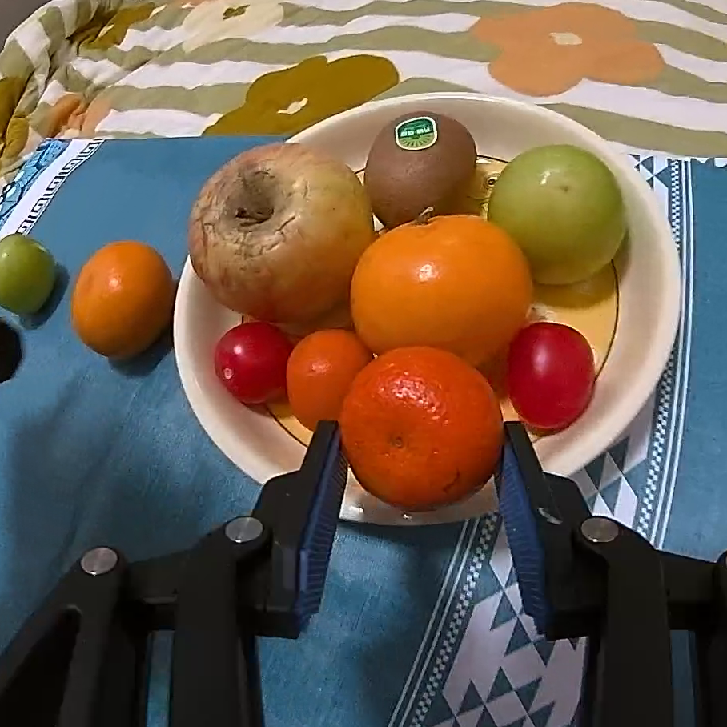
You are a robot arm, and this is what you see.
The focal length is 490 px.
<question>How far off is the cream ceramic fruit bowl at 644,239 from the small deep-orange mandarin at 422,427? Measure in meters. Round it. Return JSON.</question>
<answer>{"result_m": 0.12}</answer>
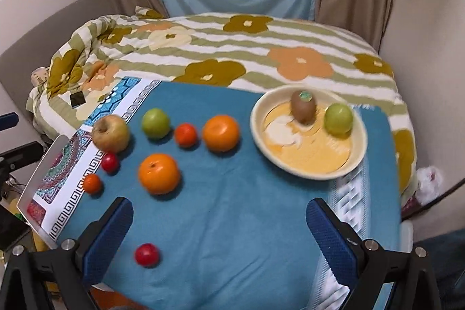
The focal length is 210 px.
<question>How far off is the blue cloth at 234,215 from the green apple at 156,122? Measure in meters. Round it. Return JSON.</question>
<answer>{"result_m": 0.19}</answer>
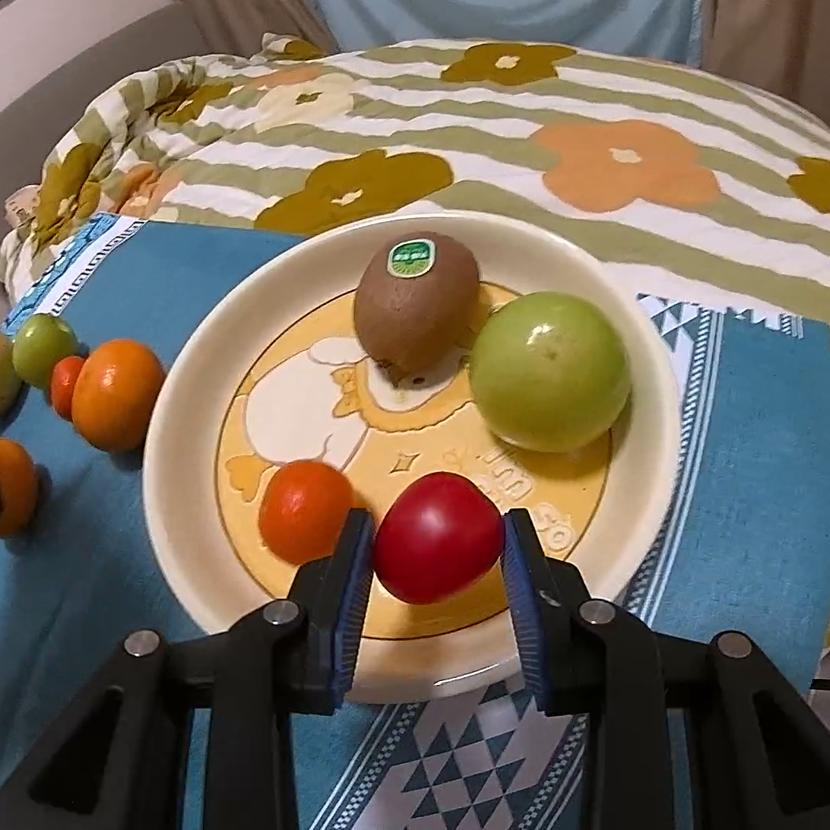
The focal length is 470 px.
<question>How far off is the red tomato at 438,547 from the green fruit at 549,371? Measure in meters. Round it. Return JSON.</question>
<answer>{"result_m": 0.06}</answer>
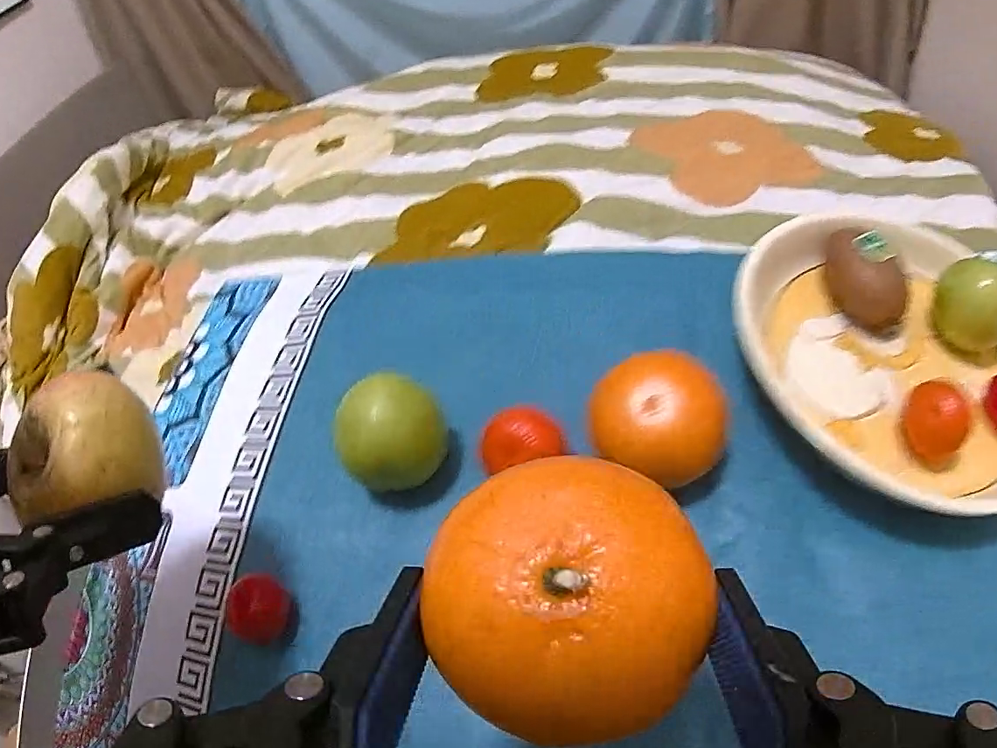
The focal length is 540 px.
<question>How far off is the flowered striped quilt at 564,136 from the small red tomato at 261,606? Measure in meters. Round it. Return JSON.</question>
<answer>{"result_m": 0.79}</answer>
